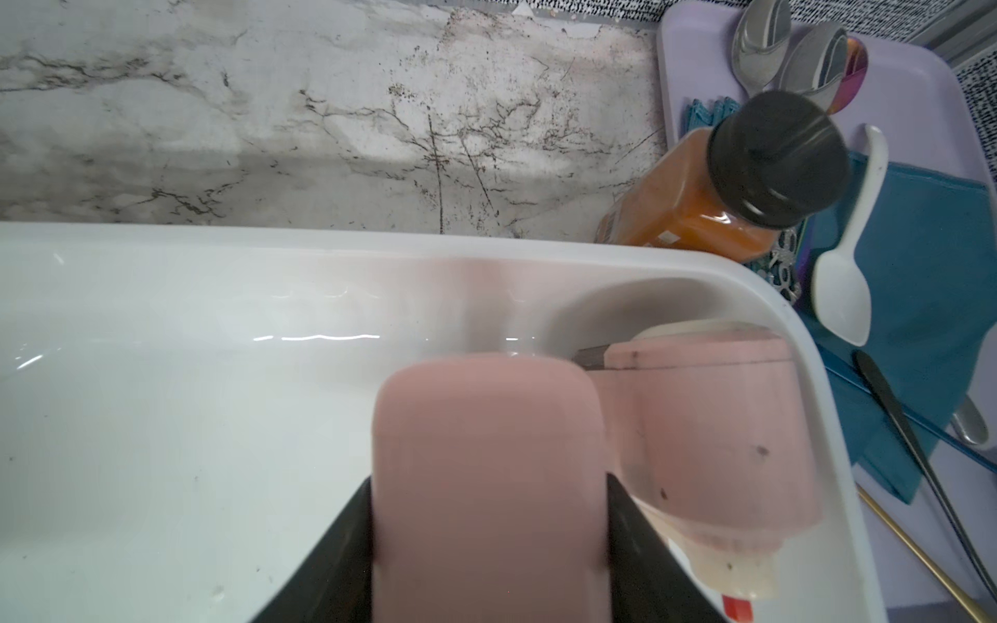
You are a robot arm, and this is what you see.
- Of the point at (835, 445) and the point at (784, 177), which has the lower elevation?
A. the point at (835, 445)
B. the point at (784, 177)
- A.
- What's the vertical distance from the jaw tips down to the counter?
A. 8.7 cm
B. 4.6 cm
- A.
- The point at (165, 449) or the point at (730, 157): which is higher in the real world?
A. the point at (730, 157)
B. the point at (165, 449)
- A.
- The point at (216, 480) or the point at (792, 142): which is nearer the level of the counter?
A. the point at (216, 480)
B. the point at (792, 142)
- A.
